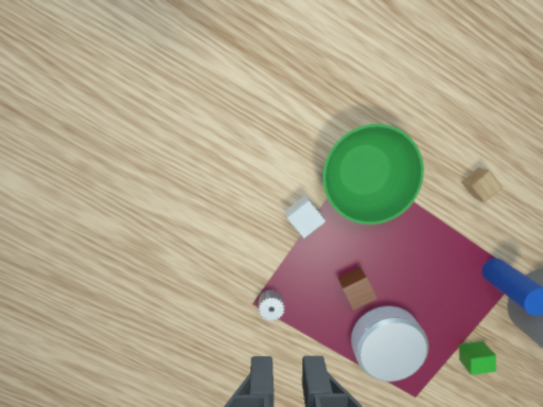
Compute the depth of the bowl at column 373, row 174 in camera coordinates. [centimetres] 44.1 cm.
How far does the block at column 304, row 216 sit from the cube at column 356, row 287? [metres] 0.103 m.
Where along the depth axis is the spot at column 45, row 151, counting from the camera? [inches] 16.7 in.
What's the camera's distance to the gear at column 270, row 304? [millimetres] 458 mm.
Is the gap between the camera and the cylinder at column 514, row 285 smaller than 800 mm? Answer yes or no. Yes.
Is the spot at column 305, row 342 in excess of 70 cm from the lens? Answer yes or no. No.
